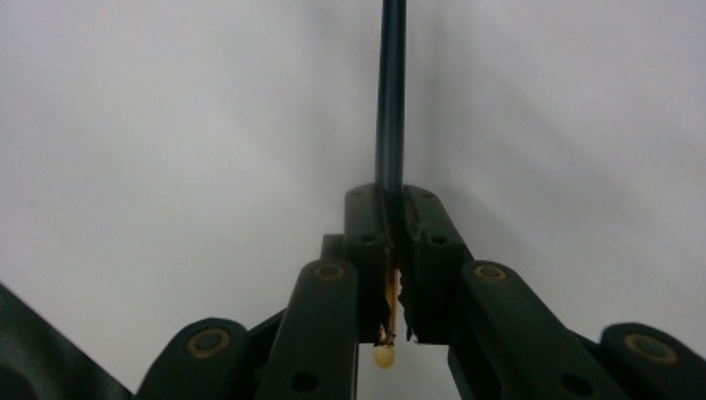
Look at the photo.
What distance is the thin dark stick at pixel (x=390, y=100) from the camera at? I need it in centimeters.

8.9 cm

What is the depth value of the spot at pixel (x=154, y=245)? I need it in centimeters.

14.2 cm

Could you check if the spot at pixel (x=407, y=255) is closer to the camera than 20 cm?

yes

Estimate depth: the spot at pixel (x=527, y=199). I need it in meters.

0.141 m

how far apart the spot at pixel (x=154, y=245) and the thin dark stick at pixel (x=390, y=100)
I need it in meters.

0.110 m

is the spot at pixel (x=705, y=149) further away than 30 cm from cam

no

